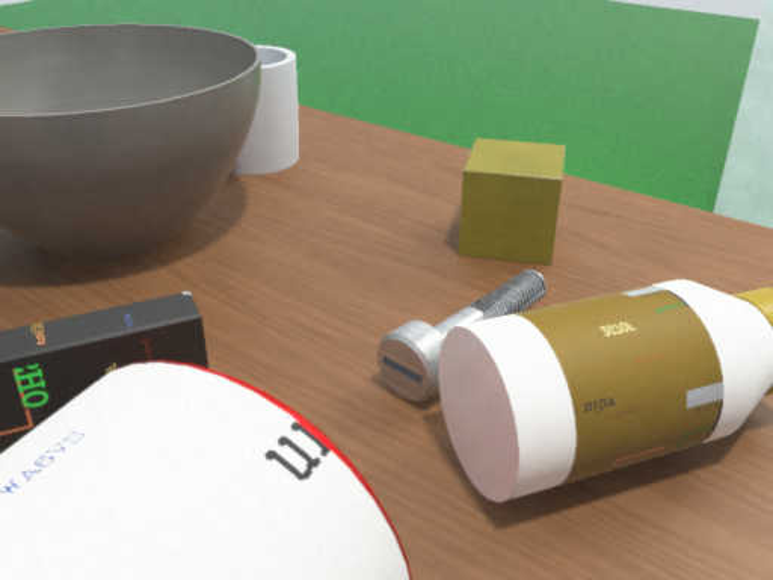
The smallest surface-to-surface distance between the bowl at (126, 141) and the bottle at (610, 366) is 12.4 centimeters.
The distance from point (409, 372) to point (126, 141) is 12.1 centimeters.
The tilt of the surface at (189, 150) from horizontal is 73°.
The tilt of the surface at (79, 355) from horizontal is 90°.
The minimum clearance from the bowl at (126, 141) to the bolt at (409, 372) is 10.1 centimeters.
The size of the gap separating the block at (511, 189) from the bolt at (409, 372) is 3.4 centimeters.
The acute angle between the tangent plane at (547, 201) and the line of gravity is 0°.
